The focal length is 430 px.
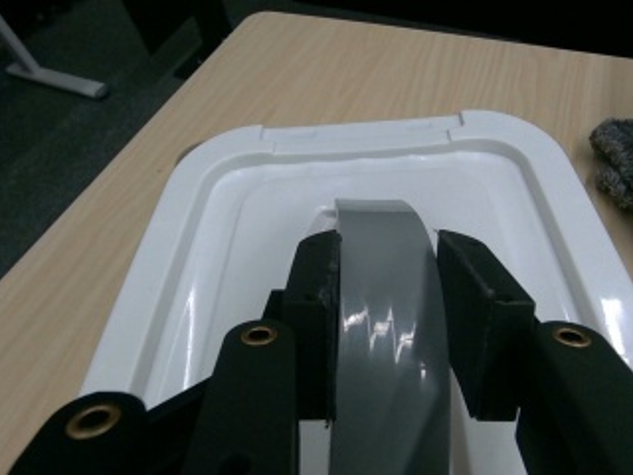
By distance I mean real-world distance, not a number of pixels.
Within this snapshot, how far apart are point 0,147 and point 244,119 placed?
62.02 inches

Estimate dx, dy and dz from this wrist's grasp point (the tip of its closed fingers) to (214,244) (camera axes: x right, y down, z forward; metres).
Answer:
(-0.058, -0.005, 0.059)

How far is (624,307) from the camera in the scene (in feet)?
0.353

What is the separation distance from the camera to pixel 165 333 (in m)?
0.139

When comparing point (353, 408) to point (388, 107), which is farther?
point (388, 107)

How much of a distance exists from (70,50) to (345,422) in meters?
2.287

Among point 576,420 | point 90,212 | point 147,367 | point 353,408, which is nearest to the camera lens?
point 576,420

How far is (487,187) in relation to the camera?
16.1 centimetres

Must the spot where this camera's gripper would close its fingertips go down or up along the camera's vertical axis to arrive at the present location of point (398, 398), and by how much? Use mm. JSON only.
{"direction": "down", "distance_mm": 21}

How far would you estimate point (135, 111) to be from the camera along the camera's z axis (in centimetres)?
160.0

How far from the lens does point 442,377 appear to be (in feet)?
0.256

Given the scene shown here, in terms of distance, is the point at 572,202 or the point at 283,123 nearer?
the point at 572,202

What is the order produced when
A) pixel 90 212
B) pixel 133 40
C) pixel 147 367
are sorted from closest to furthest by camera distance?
pixel 147 367 → pixel 90 212 → pixel 133 40

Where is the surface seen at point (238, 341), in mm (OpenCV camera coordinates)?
(-12, 16, 69)

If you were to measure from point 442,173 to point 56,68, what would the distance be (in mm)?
2130

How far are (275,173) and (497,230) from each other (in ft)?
0.313

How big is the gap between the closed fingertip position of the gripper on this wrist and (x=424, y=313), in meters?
0.030

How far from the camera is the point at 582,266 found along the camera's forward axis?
120 millimetres

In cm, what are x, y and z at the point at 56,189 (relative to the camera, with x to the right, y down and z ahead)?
(-82.2, -15.4, 142.4)

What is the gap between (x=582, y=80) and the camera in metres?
0.389

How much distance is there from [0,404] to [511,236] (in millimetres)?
327

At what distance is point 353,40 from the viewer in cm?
47.6

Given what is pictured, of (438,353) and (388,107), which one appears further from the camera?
(388,107)

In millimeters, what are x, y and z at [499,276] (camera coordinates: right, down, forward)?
(34, 7, 78)

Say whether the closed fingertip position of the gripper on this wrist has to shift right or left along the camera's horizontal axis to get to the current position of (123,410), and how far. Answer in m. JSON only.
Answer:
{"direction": "left", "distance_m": 0.044}

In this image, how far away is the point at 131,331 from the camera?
0.425ft
